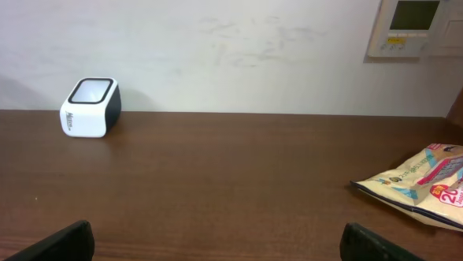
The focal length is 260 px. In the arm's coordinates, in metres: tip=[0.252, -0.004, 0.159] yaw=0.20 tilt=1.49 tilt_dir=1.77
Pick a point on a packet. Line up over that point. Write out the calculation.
Packet: pixel (421, 188)
Spot straight below the gripper: below the picture
Offset right in the picture ≈ 0.276 m
Offset up in the picture ≈ 0.201 m
Picture right, in the arm's axes = (cos(yaw), sin(yaw)) = (cos(0.20), sin(0.20)) = (0.980, 0.199)
Picture up, in the arm's axes = (-sin(yaw), cos(yaw)) = (-0.199, 0.980)
Move = offset right × picture right + offset up × picture up = 0.276 × (0.980, 0.199) + 0.201 × (-0.199, 0.980) = (0.230, 0.252) m
Goal = tip + move = (0.252, -0.004) + (0.230, 0.252) = (0.482, 0.248) m
Length of the move = √(0.230² + 0.252²) = 0.341 m
Already lined up (within 0.02 m)? 0.341 ≥ 0.02, so no
